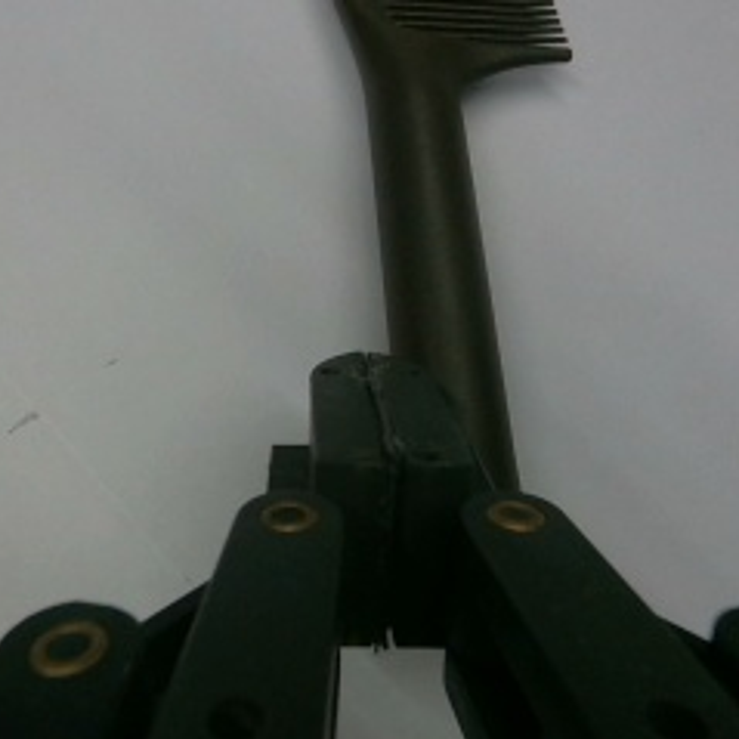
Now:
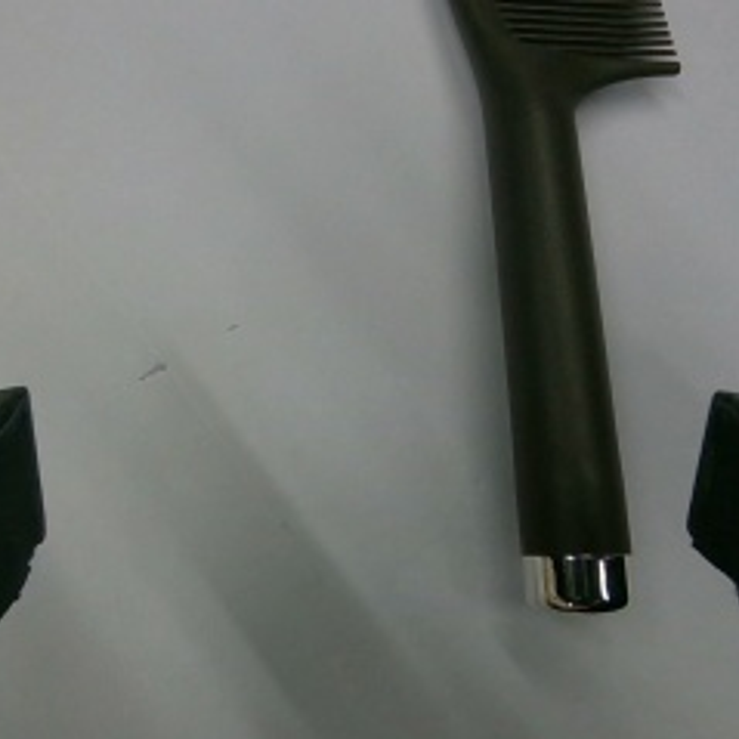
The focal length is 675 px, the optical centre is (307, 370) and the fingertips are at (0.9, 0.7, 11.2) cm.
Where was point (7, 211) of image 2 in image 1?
out of view
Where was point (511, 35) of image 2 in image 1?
[394, 22]
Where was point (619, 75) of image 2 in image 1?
[509, 62]
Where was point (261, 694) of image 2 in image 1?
out of view
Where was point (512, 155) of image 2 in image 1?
[399, 145]
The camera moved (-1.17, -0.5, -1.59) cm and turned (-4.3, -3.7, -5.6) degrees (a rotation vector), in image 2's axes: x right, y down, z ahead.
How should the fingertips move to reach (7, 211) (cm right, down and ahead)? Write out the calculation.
Match in image 1: out of view, so can't triangulate
Estimated depth ≈ 15.1 cm
Right of the camera = (x − centre x) × depth / focal length = (7 − 307) × 15.1 / 675 = -6.7 cm
Down from the camera = (y − centre y) × depth / focal length = (211 − 370) × 15.1 / 675 = -3.6 cm
Offset = (right, down, depth) − fingertips = (-6.7, -3.6, 15.1) − (0.9, 0.7, 11.2) = (-7.6, -4.3, 3.9) cm
Between the fingers? no
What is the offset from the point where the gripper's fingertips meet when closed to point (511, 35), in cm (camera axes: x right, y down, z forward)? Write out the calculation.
Match in image 1: (394, 22)
Lens distortion: small
With the camera's turn undone = (394, 22) rotated by (4.3, 3.7, 5.6) degrees = (482, -37)
Parallax in y = -37 − 35 = -72 px
Pixels from centre = -37 − 370 = -407 px
Depth = (focal length × move down − pixels from centre × move ahead) / parallax = (675 × (-0.5) − (-407) × (-1.59)) / (-72) = (-337.5 − 647.13) / (-72) = -984.63 / (-72) = 13.7 cm
Right of the camera = (x − centre x) × depth / focal length = (511 − 307) × 13.7 / 675 = 4.1 cm
Down from the camera = (y − centre y) × depth / focal length = (35 − 370) × 13.7 / 675 = -6.8 cm
Offset = (right, down, depth) − fingertips = (4.1, -6.8, 13.7) − (0.9, 0.7, 11.2) = (3.2, -7.5, 2.5) cm
Between the fingers? no
